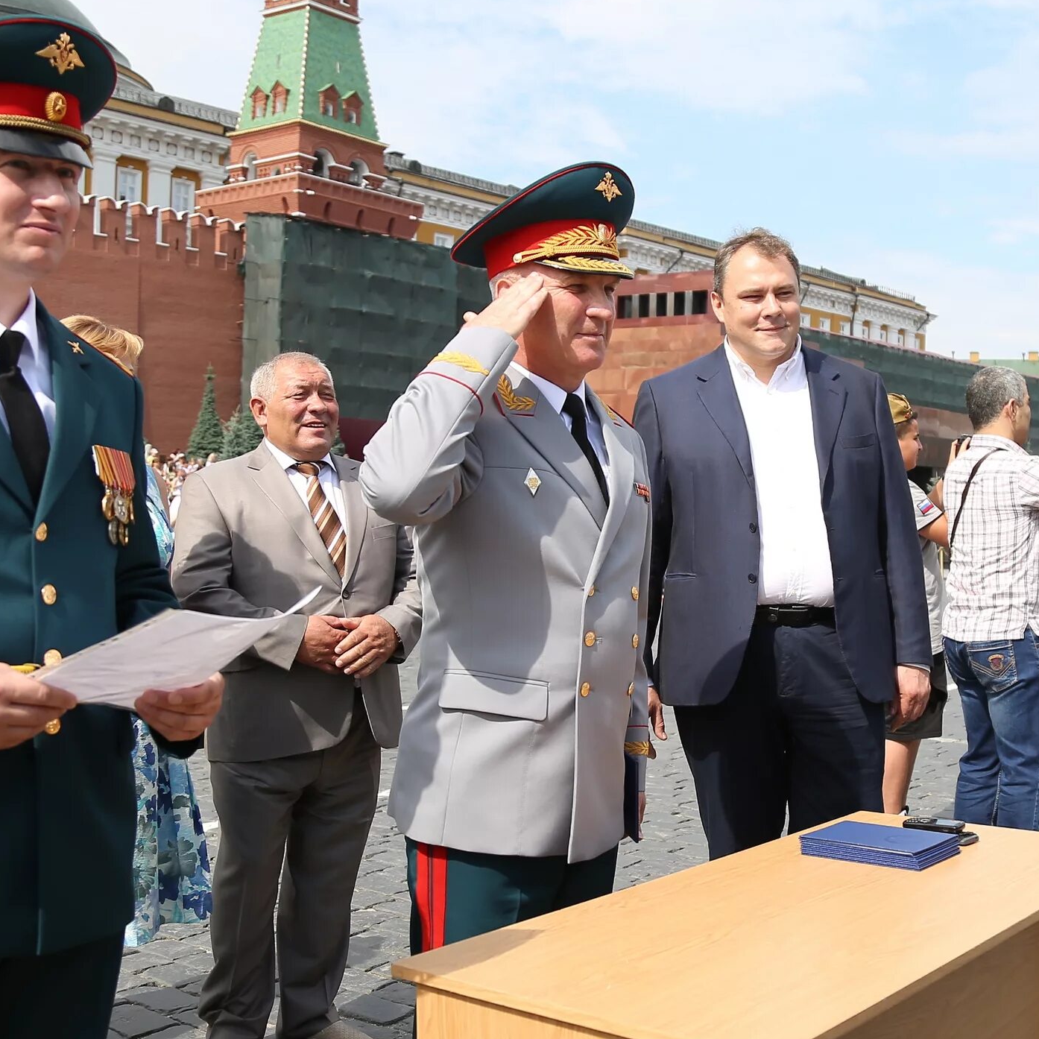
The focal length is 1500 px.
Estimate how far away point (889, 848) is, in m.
3.125
